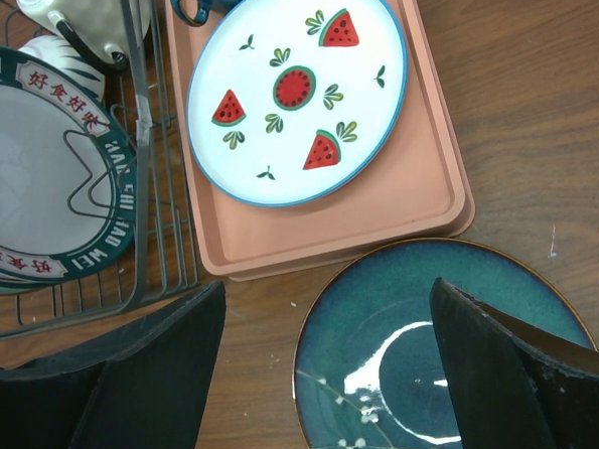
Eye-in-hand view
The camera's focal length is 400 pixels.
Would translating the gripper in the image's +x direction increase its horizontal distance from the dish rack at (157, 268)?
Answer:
Yes
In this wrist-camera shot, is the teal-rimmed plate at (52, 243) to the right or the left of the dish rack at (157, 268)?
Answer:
left
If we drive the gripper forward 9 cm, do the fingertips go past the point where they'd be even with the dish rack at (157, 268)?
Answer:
No
